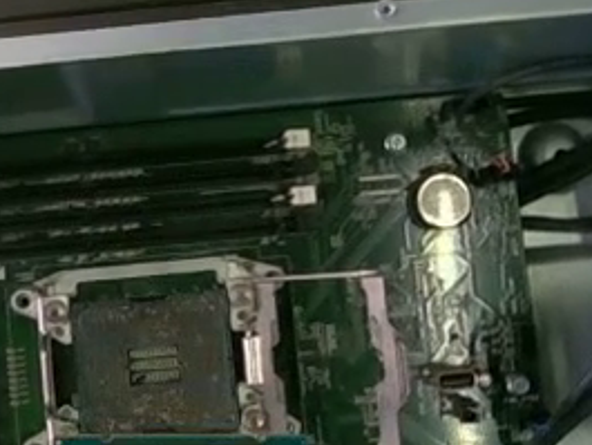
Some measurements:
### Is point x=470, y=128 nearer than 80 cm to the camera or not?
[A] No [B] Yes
[B] Yes

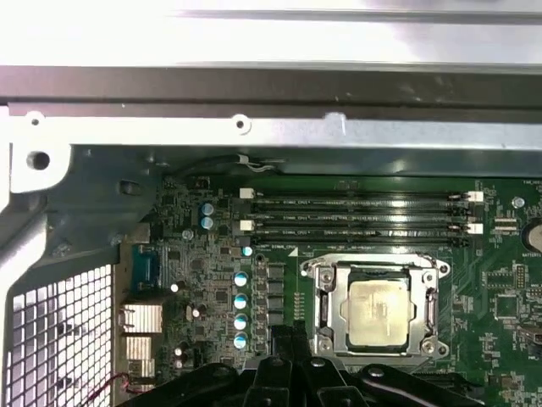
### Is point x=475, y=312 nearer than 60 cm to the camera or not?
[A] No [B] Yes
[B] Yes

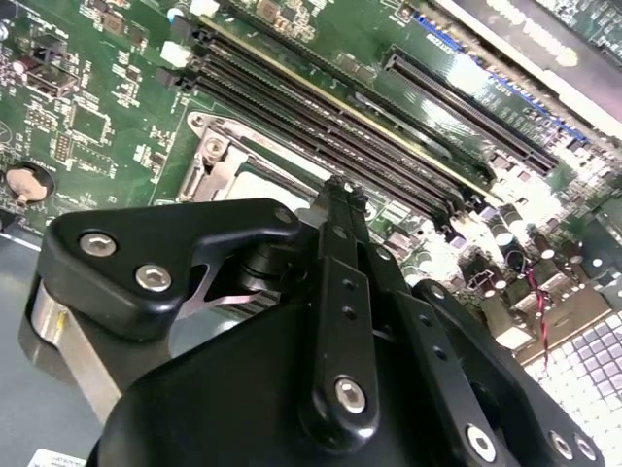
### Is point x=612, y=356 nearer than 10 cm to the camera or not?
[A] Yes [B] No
[B] No

